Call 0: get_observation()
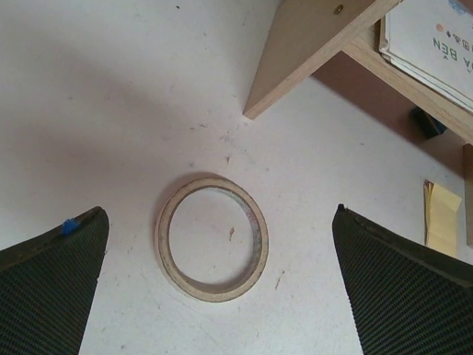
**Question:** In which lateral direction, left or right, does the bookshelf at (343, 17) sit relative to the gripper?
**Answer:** Right

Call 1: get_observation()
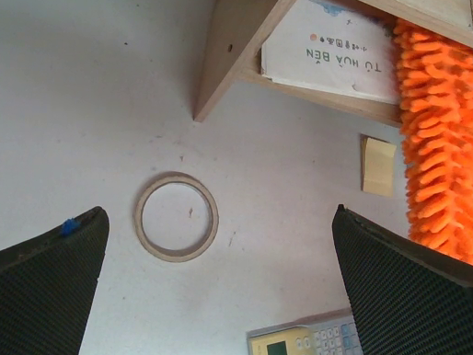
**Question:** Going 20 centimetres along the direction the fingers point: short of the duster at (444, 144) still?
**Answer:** No

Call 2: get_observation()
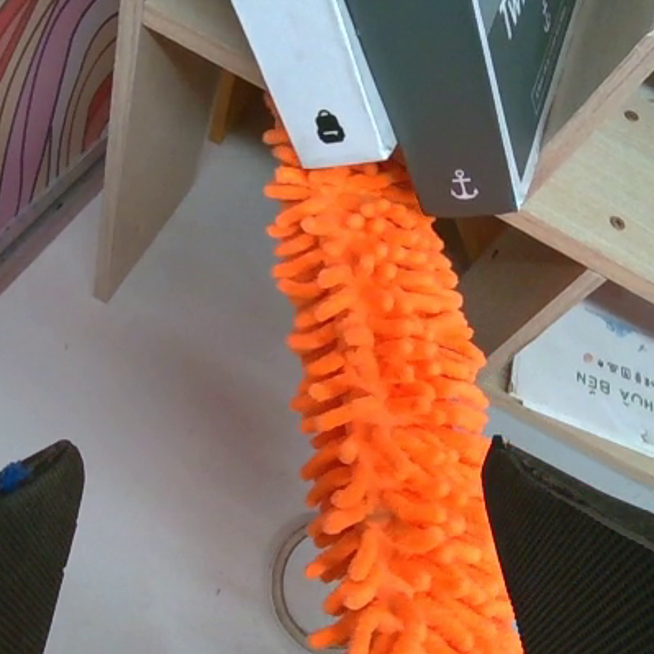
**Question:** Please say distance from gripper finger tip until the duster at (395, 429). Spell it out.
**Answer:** Eleven centimetres

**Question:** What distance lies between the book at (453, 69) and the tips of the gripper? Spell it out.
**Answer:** Fifteen centimetres

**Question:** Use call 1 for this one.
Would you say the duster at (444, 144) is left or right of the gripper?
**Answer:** Right

